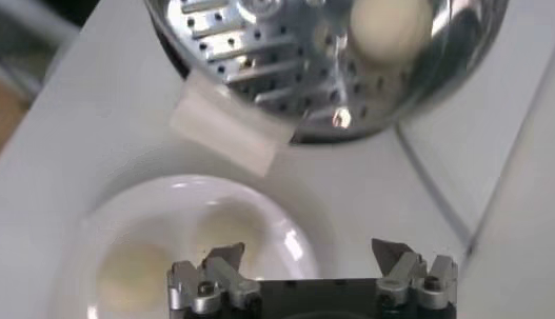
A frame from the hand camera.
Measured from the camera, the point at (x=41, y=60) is 962 millimetres away.
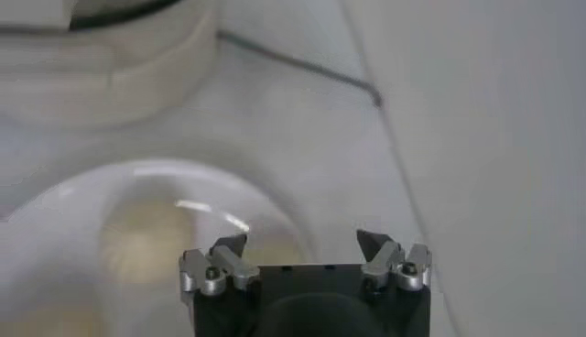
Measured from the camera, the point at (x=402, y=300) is 145 millimetres away.
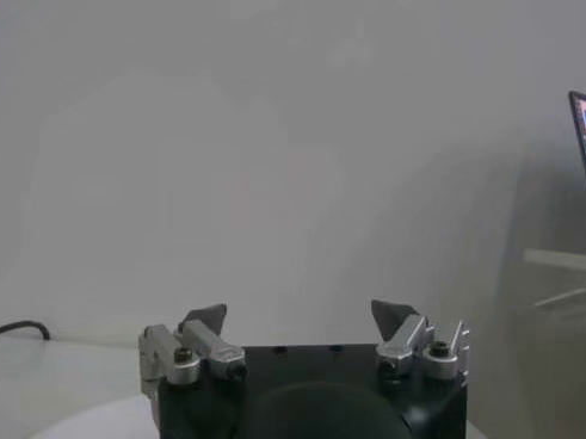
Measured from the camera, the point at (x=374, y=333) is 592 millimetres away.
